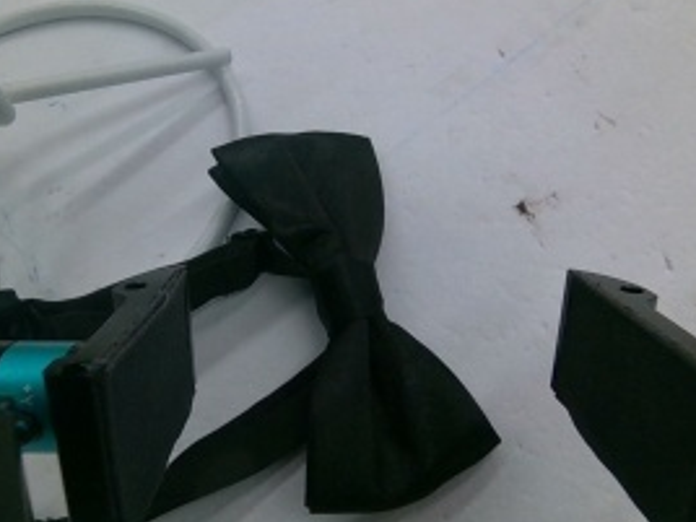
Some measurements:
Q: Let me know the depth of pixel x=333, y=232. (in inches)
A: 5.6 inches or so.
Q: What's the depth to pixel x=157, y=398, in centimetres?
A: Approximately 8.2 centimetres.
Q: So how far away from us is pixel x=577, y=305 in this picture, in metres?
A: The camera is 0.098 metres from pixel x=577, y=305.
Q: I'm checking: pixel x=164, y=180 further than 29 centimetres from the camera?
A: no
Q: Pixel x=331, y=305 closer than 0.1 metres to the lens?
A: no
